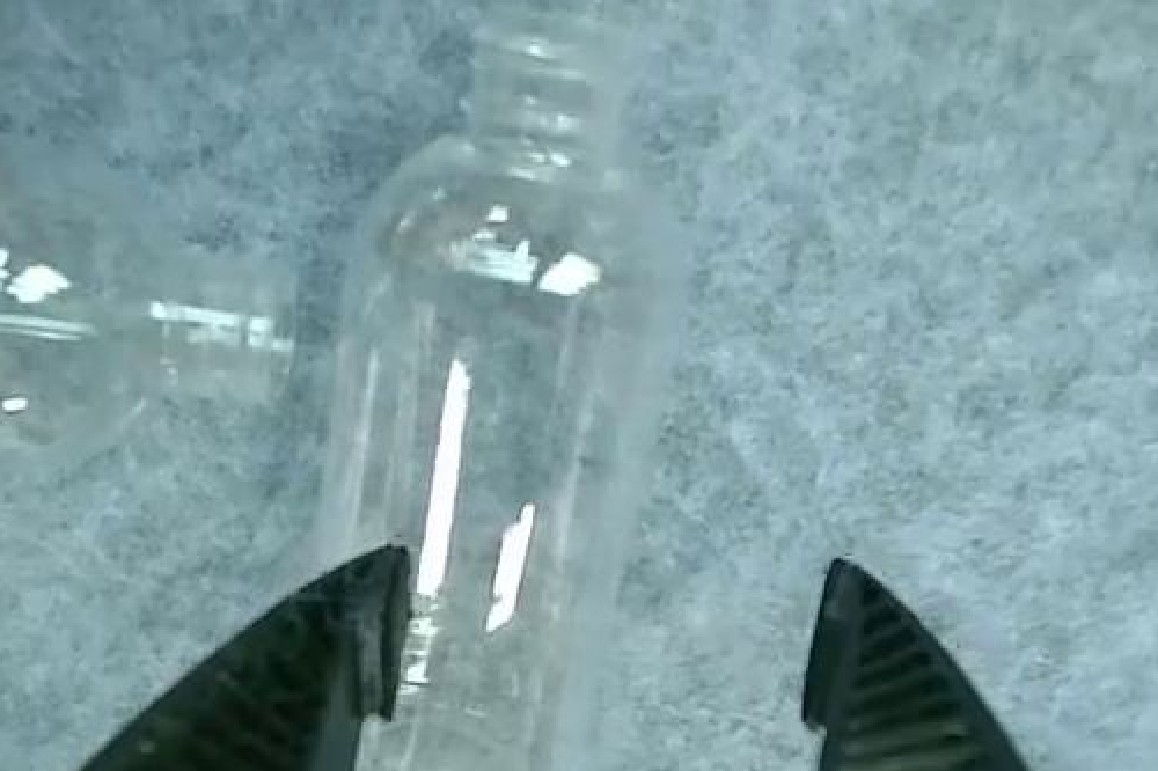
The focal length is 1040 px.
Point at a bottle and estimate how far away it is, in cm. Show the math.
Position in the image: (508, 313)
Opposite edges: (332, 426), (645, 479)
Span in pixels = sqrt((645 - 332)^2 + (479 - 426)^2) = 317 px
Real span ≈ 4.8 cm
Distance from the camera = focal length * real span / span in pixels = 1040 * 4.8 / 317 = 15.7 cm
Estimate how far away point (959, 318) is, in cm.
15.2
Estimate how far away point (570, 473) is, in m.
0.159
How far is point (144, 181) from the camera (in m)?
0.144
